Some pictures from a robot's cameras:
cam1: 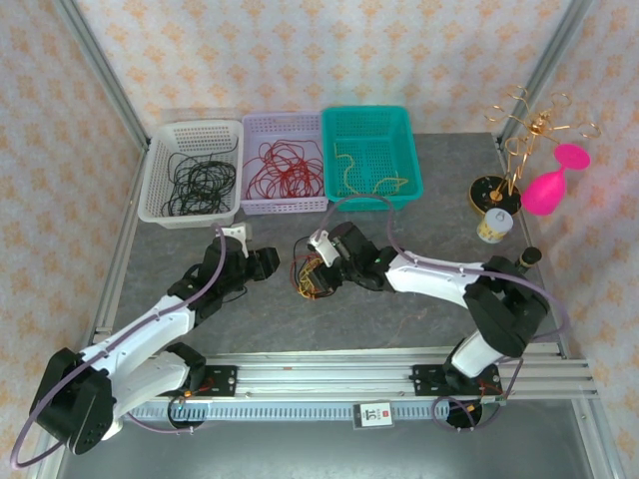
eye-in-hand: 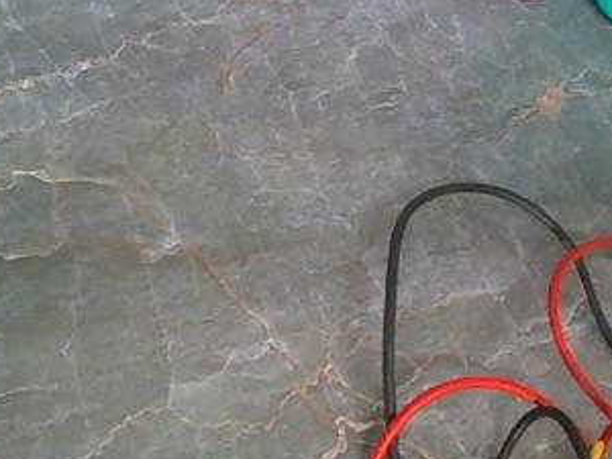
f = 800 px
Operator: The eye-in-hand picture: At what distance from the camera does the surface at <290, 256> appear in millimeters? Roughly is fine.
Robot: 226 mm.
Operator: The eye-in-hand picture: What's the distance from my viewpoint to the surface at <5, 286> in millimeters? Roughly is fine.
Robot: 195 mm.
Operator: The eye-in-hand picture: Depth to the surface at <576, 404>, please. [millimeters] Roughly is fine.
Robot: 246 mm.
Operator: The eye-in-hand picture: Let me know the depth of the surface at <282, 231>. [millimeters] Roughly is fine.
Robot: 228 mm.
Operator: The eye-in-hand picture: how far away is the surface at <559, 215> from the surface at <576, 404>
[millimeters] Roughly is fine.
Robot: 67 mm.
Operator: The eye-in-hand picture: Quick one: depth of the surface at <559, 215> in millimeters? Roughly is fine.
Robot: 273 mm.
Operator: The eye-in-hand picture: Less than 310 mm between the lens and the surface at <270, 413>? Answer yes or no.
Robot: Yes.
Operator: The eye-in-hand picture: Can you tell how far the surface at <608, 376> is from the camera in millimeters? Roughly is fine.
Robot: 255 mm.
